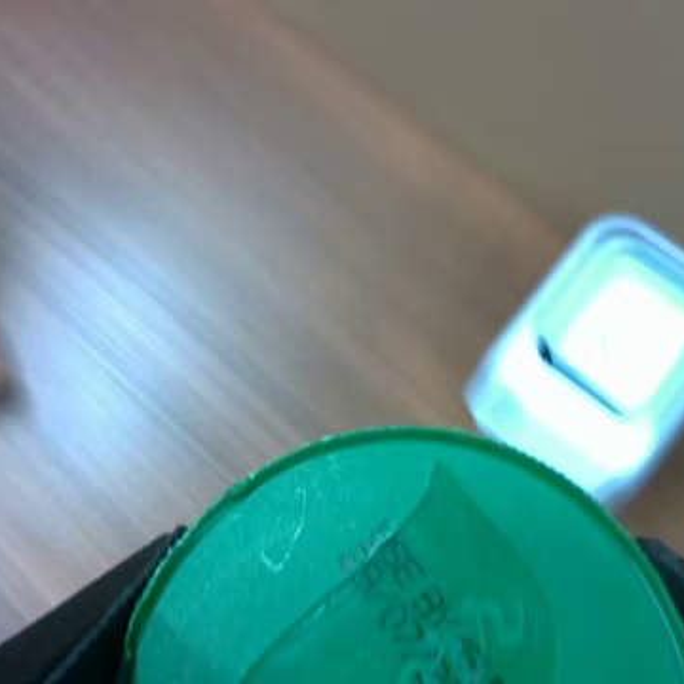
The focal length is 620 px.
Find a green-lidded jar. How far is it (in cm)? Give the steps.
Pixel: (405, 561)
Opposite edges: (170, 555), (641, 555)
Span in the image = 641 − 170 = 471 px
Actual span ≈ 5.5 cm
Depth = focal length × actual span / span in the image = 620 × 5.5 / 471 = 7.2 cm
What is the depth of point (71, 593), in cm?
29.4
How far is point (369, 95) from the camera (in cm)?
47.8
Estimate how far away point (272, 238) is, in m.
0.405
